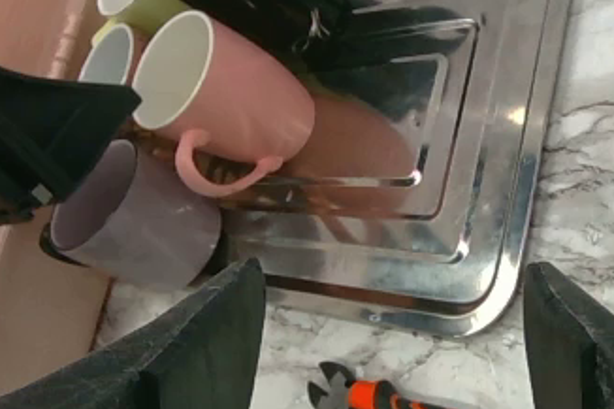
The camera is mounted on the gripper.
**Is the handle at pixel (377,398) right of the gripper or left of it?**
left

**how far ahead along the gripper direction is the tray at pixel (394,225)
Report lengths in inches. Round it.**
approximately 7 in

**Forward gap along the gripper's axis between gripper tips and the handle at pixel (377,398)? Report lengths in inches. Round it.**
approximately 3 in

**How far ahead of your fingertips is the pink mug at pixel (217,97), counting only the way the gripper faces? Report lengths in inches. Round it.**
approximately 10 in

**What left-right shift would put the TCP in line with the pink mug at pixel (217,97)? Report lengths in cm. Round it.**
left 12 cm

